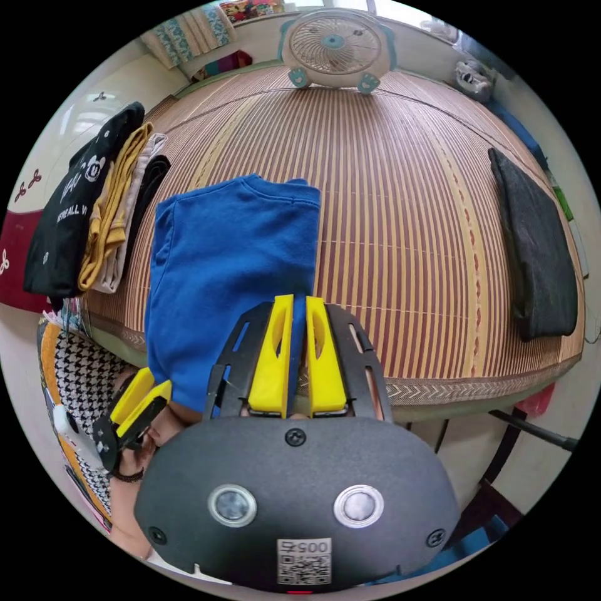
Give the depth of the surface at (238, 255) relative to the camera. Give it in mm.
Around 183mm.
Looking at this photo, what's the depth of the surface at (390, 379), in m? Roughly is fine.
Around 0.16m.
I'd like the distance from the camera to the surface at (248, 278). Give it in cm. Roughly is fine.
Around 18cm.
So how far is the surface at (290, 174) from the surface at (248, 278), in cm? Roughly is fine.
Around 16cm.
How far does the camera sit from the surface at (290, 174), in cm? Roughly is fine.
Around 20cm.
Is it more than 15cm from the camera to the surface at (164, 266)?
Yes.
